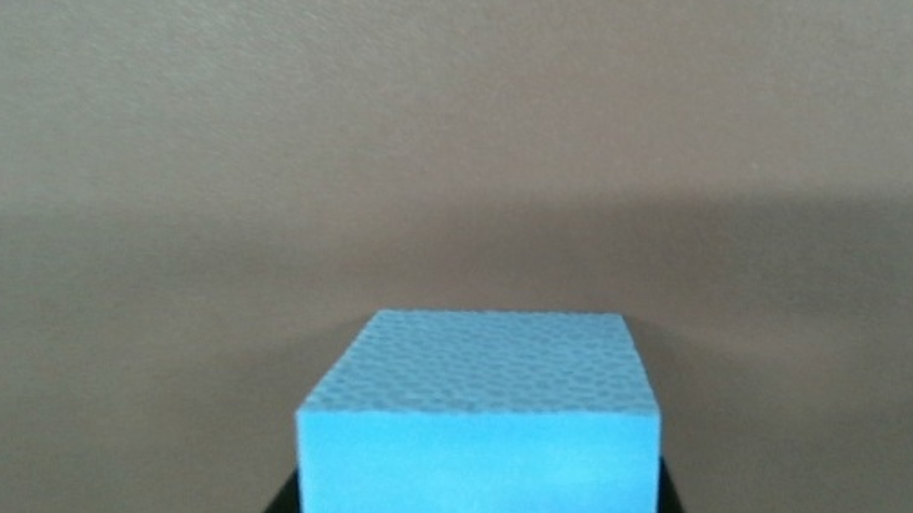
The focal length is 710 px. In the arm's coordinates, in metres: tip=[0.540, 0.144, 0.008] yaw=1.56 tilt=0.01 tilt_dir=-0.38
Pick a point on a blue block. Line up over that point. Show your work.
Blue block: at (480, 474)
Where the gripper would land: (490, 486)
Offset right in the picture ~ 0.002 m
Offset up in the picture ~ 0.024 m
Picture right, in the arm's axes = (cos(yaw), sin(yaw)) = (cos(1.56), sin(1.56)) = (0.011, 1.000)
Picture up, in the arm's axes = (-sin(yaw), cos(yaw)) = (-1.000, 0.011)
Move = offset right * picture right + offset up * picture up = 0.002 * (0.011, 1.000) + 0.024 * (-1.000, 0.011) = (-0.024, 0.002) m
Goal = tip + move = (0.540, 0.144) + (-0.024, 0.002) = (0.516, 0.146) m
Length of the move = sqrt((-0.024)**2 + 0.002**2) = 0.024 m
Lined up before moving (within 0.02 m)? 0.024 >= 0.02, so no
